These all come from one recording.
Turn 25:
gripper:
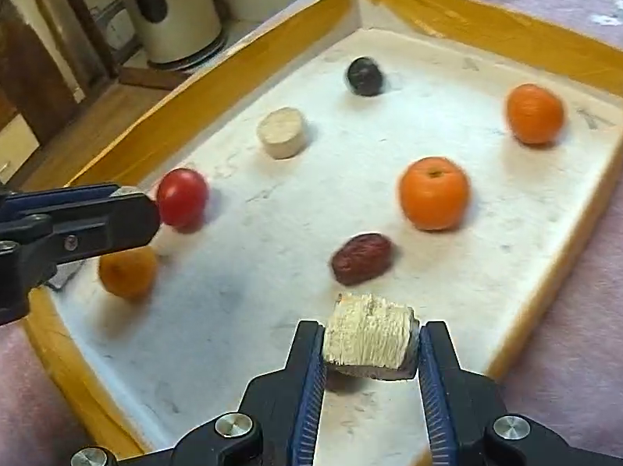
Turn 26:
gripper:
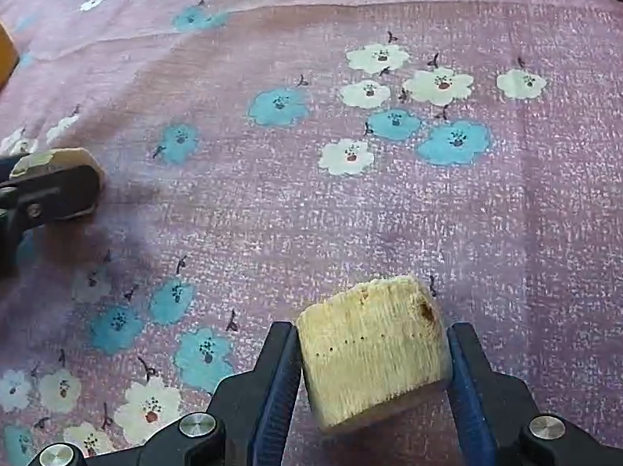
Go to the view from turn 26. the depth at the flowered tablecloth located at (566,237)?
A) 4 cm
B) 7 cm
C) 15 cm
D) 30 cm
C
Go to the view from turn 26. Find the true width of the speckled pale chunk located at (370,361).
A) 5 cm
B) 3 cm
B
